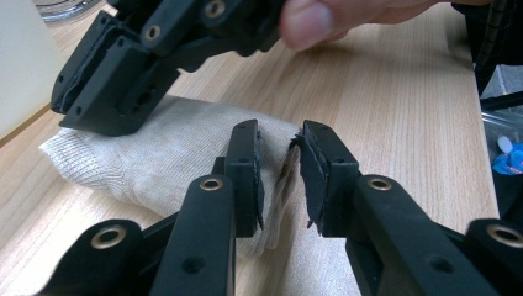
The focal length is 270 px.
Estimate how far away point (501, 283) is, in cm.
4.8
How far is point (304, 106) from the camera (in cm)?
15.3
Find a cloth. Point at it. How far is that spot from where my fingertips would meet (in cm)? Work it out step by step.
Where the fingertips would meet: pixel (285, 152), depth ≈ 11.2 cm
Cloth: pixel (142, 165), depth ≈ 8.9 cm
Forward = object depth - fingertip depth = 8.9 - 11.2 = -2.3 cm
Right of the fingertips ≈ -4.9 cm
Down from the fingertips ≈ 0.4 cm
Total distance = √(forward² + right² + down²) = √((-2.3)² + (-4.9)² + 0.4²) = 5.4 cm
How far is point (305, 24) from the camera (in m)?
0.077
